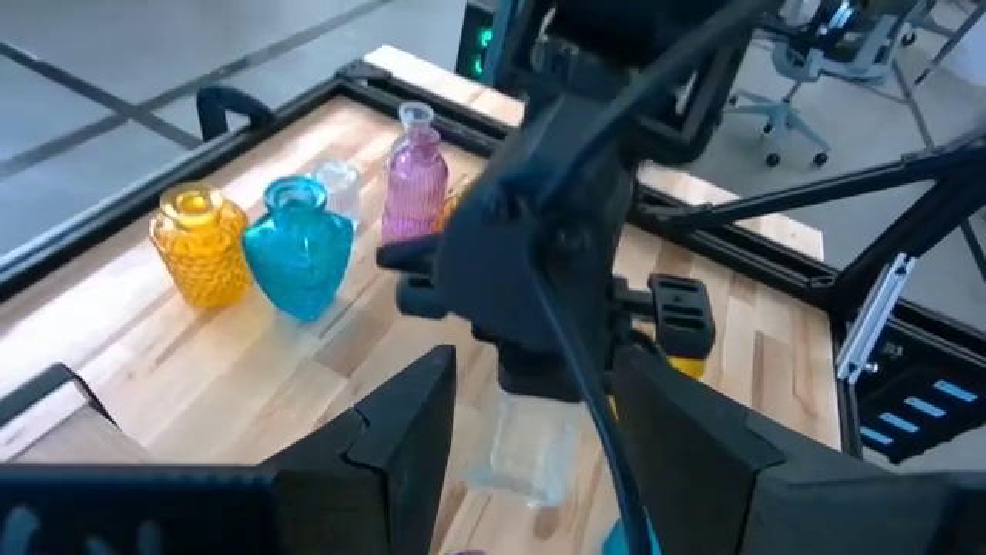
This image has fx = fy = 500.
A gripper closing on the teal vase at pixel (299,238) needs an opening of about 8.0cm.
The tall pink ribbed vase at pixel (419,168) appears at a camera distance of 49.3cm.
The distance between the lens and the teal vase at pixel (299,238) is 39.2cm.
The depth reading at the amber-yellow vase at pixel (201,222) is 39.3cm.
